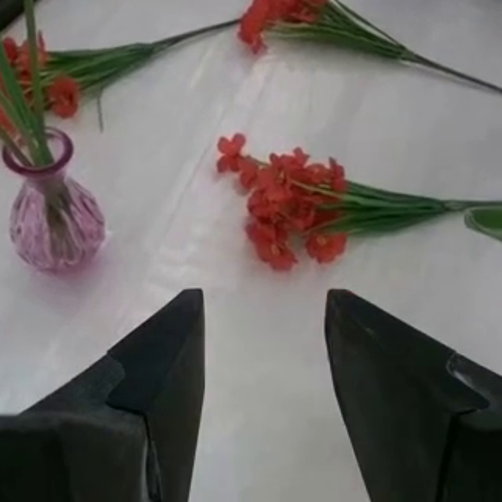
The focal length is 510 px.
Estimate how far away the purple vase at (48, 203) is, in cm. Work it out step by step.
Physical span ≈ 5.0 cm
Edges: (11, 219), (85, 188)
Apparent span = √((85 - 11)² + (219 - 188)²) = 80 px
Distance = focal length · physical span / apparent span = 510 · 5.0 / 80 = 31.9 cm
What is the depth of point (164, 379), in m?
0.067
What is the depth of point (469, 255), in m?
0.409
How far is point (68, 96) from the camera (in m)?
0.431
